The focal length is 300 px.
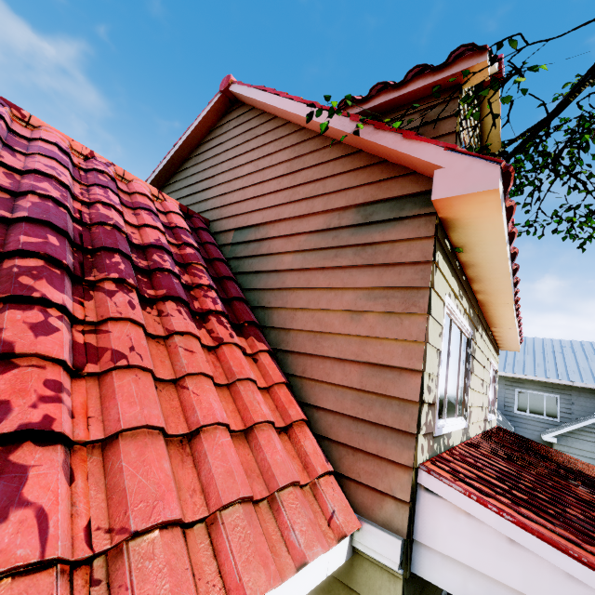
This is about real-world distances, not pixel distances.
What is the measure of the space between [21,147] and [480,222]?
14.7 feet

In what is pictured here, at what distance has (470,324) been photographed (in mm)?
4496

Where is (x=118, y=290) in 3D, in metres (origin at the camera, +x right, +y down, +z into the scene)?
(-1.38, -0.05, 2.30)

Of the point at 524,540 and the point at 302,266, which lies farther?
the point at 302,266

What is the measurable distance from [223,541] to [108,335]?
4.60 feet

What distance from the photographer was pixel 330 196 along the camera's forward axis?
146 inches

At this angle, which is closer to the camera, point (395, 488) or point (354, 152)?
point (395, 488)

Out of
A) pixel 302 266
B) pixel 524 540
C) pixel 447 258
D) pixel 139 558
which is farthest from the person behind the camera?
pixel 302 266

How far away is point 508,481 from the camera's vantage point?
9.29 feet

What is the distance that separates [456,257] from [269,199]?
265 cm

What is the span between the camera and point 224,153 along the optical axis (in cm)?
564

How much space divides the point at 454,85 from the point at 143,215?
4106 millimetres

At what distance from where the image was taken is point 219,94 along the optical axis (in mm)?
5875

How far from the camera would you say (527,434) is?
664 inches

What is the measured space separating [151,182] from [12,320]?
6147 mm

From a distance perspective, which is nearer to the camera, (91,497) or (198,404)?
(91,497)

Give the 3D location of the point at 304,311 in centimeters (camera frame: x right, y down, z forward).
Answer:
(8, 17, 344)

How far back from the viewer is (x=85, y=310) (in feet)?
6.70

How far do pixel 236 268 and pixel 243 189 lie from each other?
4.75 ft

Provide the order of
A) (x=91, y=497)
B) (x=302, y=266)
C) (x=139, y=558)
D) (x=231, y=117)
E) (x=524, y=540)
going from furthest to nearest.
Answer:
(x=231, y=117) → (x=302, y=266) → (x=524, y=540) → (x=91, y=497) → (x=139, y=558)

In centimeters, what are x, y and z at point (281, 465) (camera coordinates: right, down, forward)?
(-12, 122, 217)

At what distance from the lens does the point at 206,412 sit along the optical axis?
2.03 meters

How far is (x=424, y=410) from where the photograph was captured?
2.53 m
